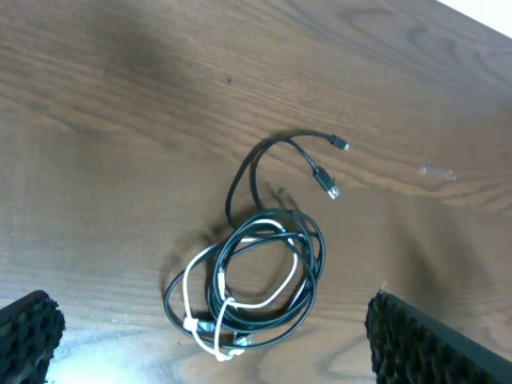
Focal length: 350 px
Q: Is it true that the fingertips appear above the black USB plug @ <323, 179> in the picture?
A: No.
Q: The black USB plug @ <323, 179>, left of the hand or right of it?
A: For the black USB plug @ <323, 179>, it's right.
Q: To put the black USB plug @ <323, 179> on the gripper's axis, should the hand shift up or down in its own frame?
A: The gripper should go down.
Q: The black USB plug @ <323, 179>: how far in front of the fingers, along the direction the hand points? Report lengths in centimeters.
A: Roughly 32.3 centimeters ahead of the tips.
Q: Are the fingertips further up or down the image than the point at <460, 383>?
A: In the image, the fingertips appear further up.
